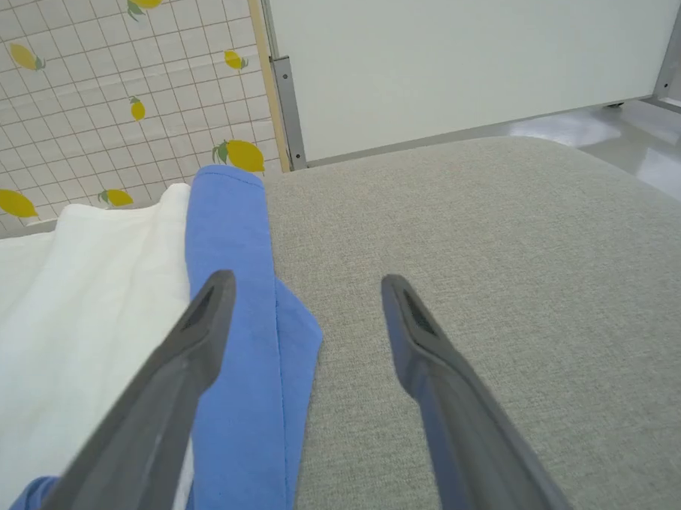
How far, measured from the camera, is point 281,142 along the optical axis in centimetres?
87.7

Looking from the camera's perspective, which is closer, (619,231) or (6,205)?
(619,231)

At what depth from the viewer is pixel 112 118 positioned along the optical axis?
2.489 ft

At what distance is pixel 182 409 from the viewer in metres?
0.07

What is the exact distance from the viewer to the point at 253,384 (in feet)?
0.59

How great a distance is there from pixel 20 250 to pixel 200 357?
0.37 m

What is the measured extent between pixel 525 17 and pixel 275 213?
1.04 metres

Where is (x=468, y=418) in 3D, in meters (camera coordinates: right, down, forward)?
(0.022, 0.029, 0.068)

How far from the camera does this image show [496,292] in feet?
0.78

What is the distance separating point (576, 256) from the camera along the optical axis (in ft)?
0.87

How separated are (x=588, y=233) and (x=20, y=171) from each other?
1.07 metres

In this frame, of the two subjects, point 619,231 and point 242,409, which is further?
point 619,231

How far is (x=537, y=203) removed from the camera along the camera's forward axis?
0.32 m

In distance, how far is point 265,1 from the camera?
799 mm

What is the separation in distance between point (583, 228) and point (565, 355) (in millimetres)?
128

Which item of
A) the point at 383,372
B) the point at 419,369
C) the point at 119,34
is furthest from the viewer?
the point at 119,34

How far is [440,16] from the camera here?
951 millimetres

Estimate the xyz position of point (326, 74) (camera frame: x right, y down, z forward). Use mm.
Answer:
(-35, -476, 969)

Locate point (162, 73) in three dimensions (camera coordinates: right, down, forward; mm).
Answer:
(-373, -384, 731)

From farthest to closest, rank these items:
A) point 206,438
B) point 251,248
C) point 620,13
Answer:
point 620,13, point 251,248, point 206,438

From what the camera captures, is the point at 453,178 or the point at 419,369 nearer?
the point at 419,369

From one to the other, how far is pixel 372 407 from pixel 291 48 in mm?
953

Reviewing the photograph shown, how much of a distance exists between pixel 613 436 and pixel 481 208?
0.603 ft
